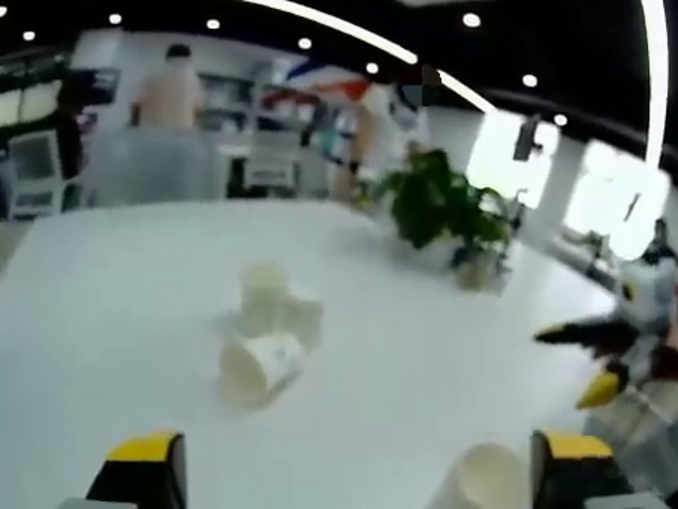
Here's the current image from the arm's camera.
point (454, 381) z distance from camera: 432 millimetres
depth to point (231, 132): 4638 millimetres
estimated 3D distance, point (298, 454) to point (362, 366): 179 millimetres
point (298, 454) z-depth: 273 millimetres
